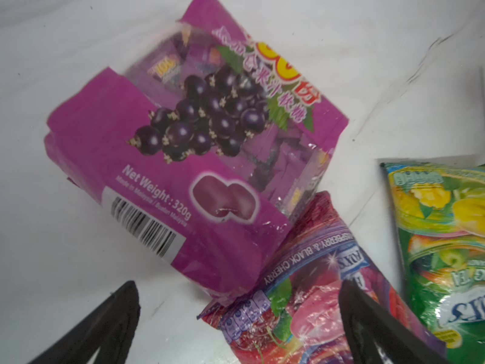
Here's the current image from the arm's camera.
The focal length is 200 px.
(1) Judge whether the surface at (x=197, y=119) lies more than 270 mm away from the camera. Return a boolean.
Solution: false
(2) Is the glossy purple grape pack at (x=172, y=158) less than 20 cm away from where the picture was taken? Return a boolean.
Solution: true
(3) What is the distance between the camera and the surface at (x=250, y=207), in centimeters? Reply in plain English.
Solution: The camera sees the surface at (x=250, y=207) at a depth of 11.2 cm.
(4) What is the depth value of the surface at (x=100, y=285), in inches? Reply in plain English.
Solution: Measured from the camera, the surface at (x=100, y=285) is 5.6 in away.
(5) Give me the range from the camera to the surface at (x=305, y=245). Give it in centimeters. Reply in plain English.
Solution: The surface at (x=305, y=245) sits 14.9 cm from the camera.
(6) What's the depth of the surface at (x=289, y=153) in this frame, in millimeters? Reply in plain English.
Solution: From the lens, the surface at (x=289, y=153) is about 125 mm away.
